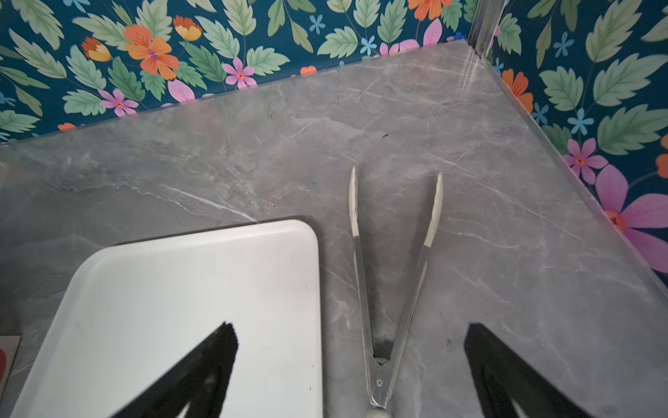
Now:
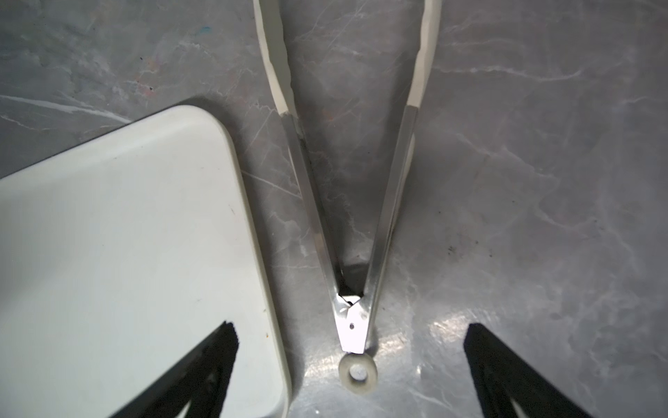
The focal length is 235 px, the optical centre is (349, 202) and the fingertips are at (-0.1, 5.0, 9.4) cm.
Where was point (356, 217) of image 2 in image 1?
[387, 306]
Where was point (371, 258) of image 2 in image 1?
[395, 336]
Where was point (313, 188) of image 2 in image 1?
[366, 281]
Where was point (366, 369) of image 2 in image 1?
out of view
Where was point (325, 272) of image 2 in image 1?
[366, 337]
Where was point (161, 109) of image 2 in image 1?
[277, 218]
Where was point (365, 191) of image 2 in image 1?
[394, 290]
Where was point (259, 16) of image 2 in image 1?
[353, 182]
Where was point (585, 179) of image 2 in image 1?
[529, 308]
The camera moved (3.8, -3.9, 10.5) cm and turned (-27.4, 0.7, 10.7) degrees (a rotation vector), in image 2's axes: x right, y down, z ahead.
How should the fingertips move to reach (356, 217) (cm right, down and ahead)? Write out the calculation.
In image 1: (387, 306)
Lens distortion: small, but non-square pixels can throw off triangulation
Depth ≈ 15.7 cm
Right of the camera = (x − centre x) × depth / focal length = (356 − 349) × 15.7 / 235 = 0.5 cm
Down from the camera = (y − centre y) × depth / focal length = (217 − 202) × 15.7 / 235 = 1.0 cm
Offset = (right, down, depth) − fingertips = (0.5, 1.0, 15.7) − (-0.1, 5.0, 9.4) = (0.6, -4.0, 6.3) cm
Between the fingers? no
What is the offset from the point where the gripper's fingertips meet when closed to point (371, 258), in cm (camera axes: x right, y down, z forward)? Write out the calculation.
In image 1: (395, 336)
Lens distortion: small, but non-square pixels can throw off triangulation
Depth ≈ 14.7 cm
Right of the camera ≈ 1.4 cm
Down from the camera ≈ 3.3 cm
Offset = (right, down, depth) − fingertips = (1.4, 3.3, 14.7) − (-0.1, 5.0, 9.4) = (1.5, -1.7, 5.3) cm
Between the fingers? no
